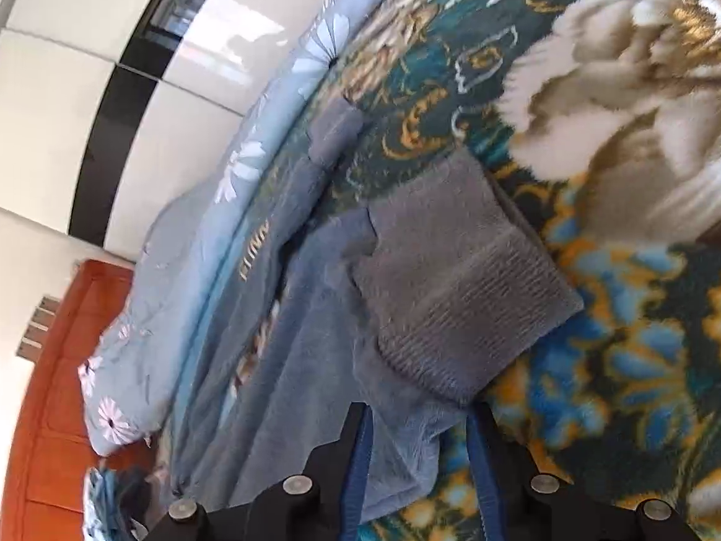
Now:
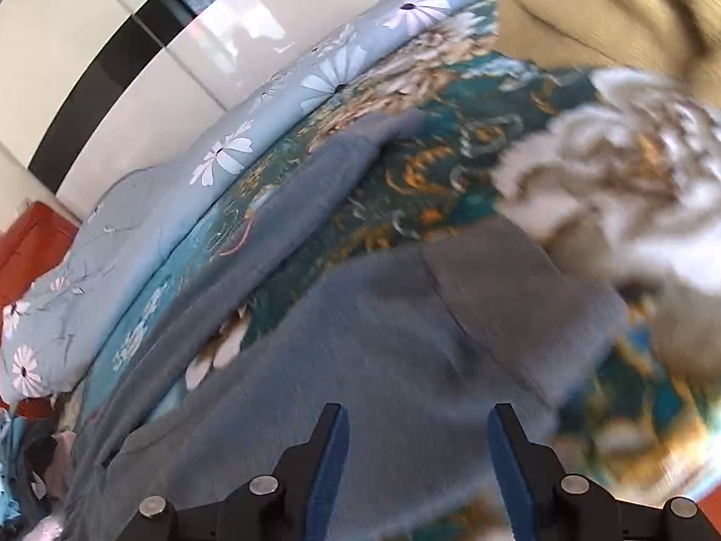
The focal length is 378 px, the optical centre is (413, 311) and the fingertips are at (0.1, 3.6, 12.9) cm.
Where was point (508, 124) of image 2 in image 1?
[503, 41]
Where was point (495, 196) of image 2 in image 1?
[505, 133]
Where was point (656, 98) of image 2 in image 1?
out of view
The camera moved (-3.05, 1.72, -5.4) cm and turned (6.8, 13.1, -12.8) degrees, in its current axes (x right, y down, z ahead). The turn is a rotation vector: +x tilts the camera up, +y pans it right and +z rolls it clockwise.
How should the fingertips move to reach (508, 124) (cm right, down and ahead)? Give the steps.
In image 1: (503, 41)
Lens distortion: too large to triangulate
Estimated depth ≈ 25.2 cm
Right of the camera ≈ 7.1 cm
Down from the camera ≈ -14.0 cm
From the fingertips = (right, down, depth) − fingertips = (7.1, -14.0, 25.2) − (0.1, 3.6, 12.9) = (7.0, -17.6, 12.3) cm
Is that point where the fingertips would close? no
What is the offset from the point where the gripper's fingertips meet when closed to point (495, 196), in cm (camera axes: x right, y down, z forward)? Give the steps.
In image 1: (505, 133)
Lens distortion: too large to triangulate
Estimated depth ≈ 21.8 cm
Right of the camera ≈ 5.0 cm
Down from the camera ≈ -7.0 cm
From the fingertips = (right, down, depth) − fingertips = (5.0, -7.0, 21.8) − (0.1, 3.6, 12.9) = (4.9, -10.6, 8.9) cm
Is that point where the fingertips would close? no
